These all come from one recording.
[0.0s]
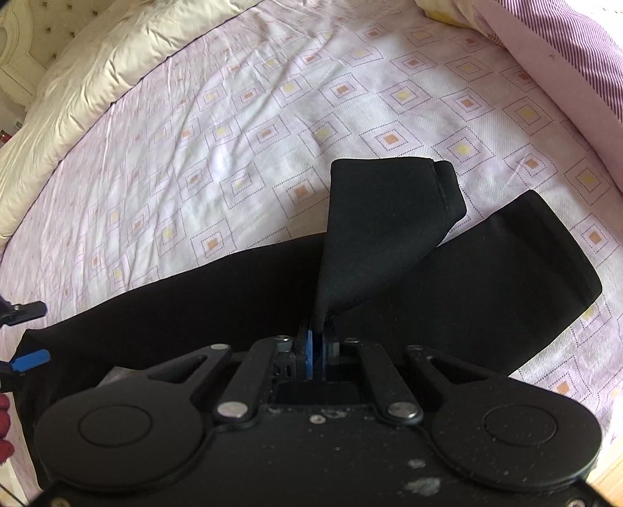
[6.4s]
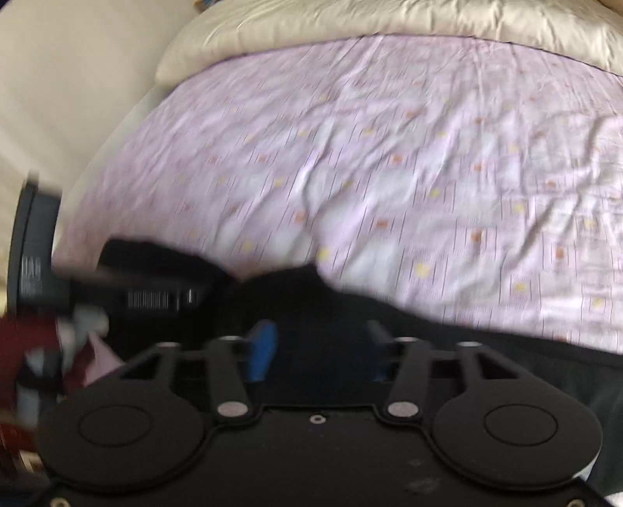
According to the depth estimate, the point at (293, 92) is 46 centimetres from the camera.
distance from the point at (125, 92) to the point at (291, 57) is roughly 116 centimetres
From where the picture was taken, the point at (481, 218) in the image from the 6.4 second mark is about 26 centimetres away.
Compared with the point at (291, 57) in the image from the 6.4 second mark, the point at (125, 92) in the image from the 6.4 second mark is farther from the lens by 54 centimetres.
